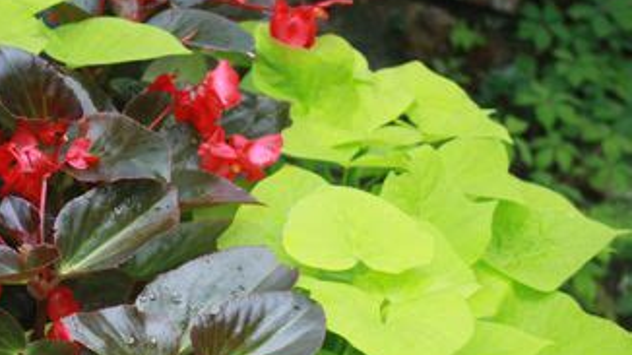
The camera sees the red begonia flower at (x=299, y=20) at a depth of 119.8cm.
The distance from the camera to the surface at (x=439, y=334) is 98.4cm.
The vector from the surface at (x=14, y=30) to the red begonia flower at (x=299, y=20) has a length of 21.1cm.
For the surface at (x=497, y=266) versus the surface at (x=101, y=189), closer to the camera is the surface at (x=101, y=189).
